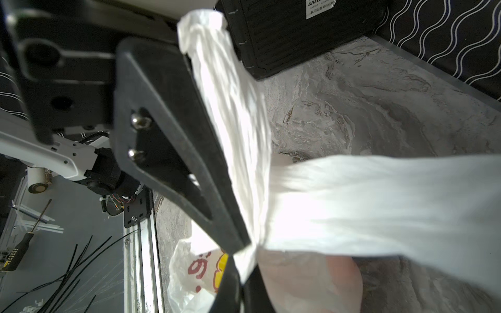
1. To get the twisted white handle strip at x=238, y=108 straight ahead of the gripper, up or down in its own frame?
up
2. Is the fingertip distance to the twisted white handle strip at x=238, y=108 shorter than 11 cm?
yes
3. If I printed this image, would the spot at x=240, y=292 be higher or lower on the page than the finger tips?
lower
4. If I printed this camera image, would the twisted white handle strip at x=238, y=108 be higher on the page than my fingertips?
yes
